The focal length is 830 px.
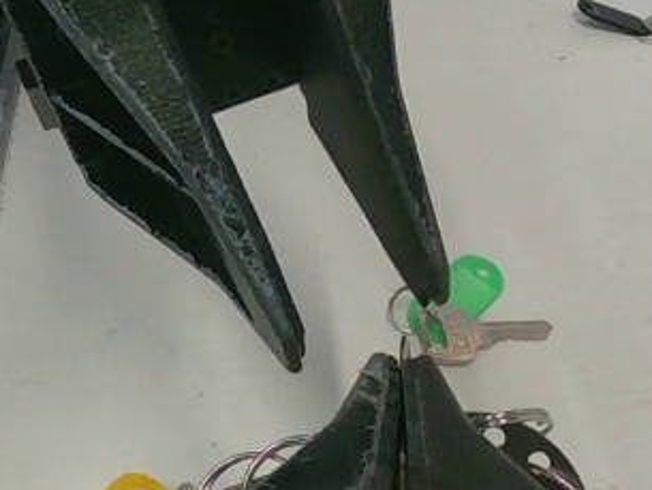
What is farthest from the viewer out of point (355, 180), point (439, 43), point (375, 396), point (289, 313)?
point (439, 43)

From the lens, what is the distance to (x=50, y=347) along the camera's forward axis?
11.10 inches

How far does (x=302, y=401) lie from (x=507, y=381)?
0.239 feet

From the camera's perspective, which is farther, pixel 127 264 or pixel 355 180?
pixel 127 264

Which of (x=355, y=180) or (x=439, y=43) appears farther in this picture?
(x=439, y=43)

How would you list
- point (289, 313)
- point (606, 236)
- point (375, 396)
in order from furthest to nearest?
point (606, 236)
point (289, 313)
point (375, 396)

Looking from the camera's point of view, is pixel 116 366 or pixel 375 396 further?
pixel 116 366

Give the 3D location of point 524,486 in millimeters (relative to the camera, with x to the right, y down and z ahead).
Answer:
(21, 26, 86)

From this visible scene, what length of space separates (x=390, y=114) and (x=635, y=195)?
0.25 m

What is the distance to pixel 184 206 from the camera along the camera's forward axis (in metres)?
0.19

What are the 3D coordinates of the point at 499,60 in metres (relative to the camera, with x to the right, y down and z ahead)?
(0.093, -0.098, 0.440)

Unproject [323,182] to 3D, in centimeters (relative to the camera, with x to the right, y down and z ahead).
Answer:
(0.0, -2.6, 35.5)

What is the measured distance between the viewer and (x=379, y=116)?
157mm

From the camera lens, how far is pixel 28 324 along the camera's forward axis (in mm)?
288

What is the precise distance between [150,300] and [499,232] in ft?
0.47

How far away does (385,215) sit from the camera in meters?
0.17

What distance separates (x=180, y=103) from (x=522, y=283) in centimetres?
20.7

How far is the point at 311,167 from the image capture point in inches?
14.21

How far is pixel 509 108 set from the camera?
1.344 ft

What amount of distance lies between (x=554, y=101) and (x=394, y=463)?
351mm

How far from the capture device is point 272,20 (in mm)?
189

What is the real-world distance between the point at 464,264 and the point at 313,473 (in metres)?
0.24

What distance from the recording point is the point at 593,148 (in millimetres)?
393
